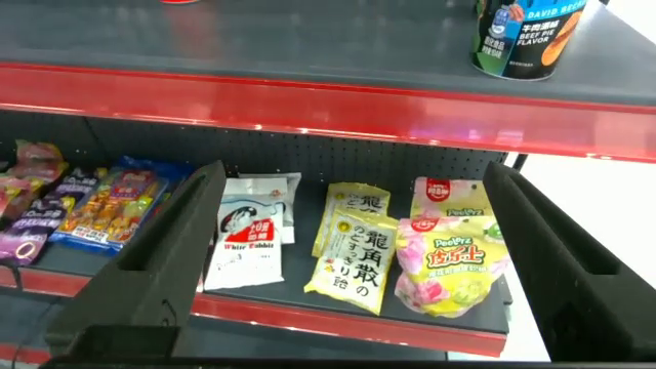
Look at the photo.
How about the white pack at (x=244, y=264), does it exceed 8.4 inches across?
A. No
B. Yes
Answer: A.
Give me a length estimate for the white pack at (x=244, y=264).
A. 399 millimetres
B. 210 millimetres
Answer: B.
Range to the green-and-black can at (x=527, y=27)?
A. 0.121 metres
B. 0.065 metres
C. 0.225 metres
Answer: C.
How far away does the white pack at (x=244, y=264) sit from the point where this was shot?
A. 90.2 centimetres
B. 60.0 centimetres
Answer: B.
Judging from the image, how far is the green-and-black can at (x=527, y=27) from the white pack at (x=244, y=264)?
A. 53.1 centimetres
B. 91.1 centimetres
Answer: A.
